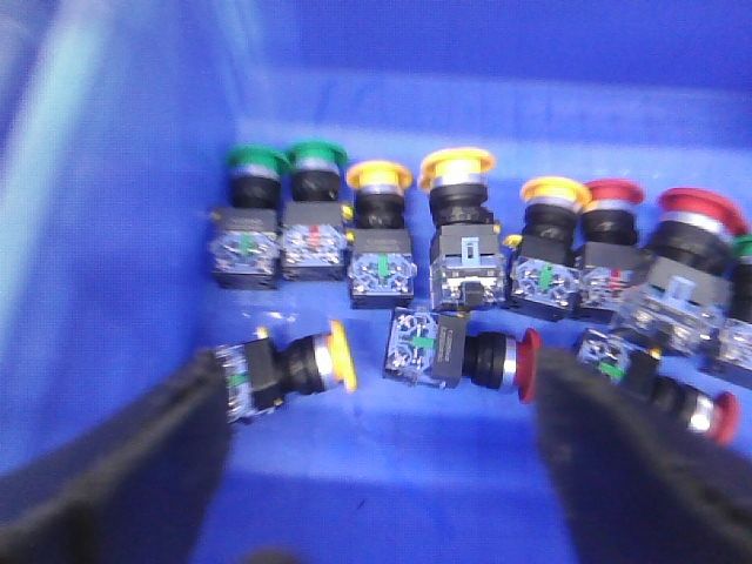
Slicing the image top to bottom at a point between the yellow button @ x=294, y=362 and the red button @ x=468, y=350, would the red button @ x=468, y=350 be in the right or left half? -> right
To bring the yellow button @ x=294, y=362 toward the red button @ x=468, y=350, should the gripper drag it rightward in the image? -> yes
